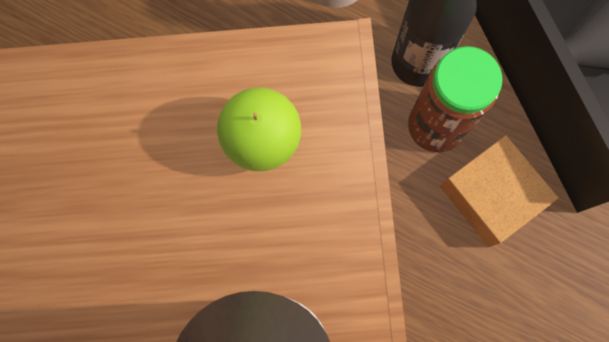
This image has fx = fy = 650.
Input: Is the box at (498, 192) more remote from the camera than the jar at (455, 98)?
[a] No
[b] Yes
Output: [b] Yes
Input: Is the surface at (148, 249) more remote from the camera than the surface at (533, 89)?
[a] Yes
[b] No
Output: [b] No
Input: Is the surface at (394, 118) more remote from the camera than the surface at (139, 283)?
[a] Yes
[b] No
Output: [a] Yes
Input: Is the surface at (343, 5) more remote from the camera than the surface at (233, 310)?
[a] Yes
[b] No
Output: [a] Yes
